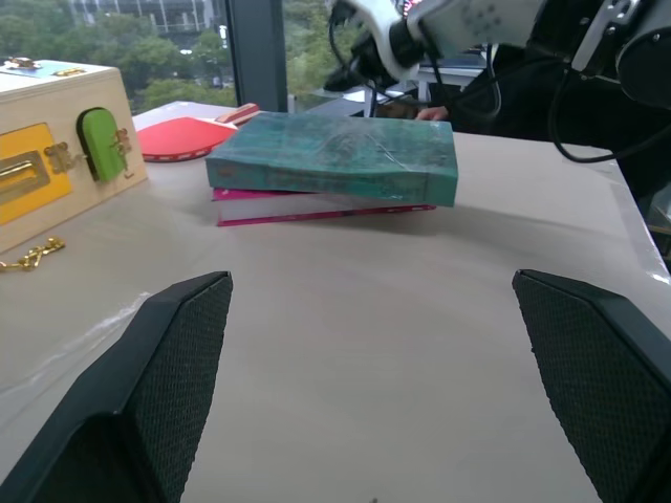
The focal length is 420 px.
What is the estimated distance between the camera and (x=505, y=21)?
12.43 inches

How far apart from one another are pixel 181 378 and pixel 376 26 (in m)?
0.39

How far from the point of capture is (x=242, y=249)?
0.35 meters

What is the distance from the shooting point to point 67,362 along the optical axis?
24.6cm

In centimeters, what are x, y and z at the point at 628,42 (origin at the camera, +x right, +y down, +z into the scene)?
(19.2, -14.0, 26.7)

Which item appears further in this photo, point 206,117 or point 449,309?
point 206,117

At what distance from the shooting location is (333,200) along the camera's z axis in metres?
0.38

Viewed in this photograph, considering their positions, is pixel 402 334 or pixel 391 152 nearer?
pixel 402 334

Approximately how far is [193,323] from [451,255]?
0.30 m

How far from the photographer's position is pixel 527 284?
3.92 inches

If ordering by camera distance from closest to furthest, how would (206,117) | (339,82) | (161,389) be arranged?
(161,389), (339,82), (206,117)

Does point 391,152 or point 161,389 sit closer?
point 161,389

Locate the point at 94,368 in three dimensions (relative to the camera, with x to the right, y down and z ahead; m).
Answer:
(-0.037, 0.017, 0.062)

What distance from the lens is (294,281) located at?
0.32 m

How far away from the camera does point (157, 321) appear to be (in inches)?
2.76

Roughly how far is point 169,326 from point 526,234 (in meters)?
0.37

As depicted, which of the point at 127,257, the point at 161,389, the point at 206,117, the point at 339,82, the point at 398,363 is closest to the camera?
the point at 161,389

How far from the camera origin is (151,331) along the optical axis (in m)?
0.07

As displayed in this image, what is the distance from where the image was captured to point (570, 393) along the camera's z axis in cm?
7.8

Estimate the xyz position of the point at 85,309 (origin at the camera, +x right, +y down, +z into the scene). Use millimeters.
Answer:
(-178, 39, 286)

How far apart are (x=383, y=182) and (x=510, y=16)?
0.16 m

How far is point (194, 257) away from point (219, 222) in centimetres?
5.3

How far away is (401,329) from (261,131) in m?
0.26
